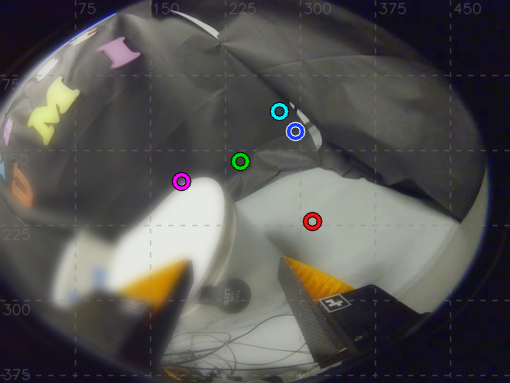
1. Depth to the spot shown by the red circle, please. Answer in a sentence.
The estimated depth of the spot shown by the red circle from the camera is 0.668 m.
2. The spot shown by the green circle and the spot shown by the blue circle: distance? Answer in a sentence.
The distance from the spot shown by the green circle to the spot shown by the blue circle is 0.377 m.
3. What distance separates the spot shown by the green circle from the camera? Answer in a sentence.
The estimated depth of the spot shown by the green circle from the camera is 0.993 m.
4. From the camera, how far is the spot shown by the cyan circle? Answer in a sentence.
The spot shown by the cyan circle is at a depth of 0.770 m.
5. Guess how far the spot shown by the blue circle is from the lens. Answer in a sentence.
The estimated depth of the spot shown by the blue circle from the camera is 0.858 m.
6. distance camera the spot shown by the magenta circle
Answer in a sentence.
The spot shown by the magenta circle lies at roughly 0.951 m from the camera.
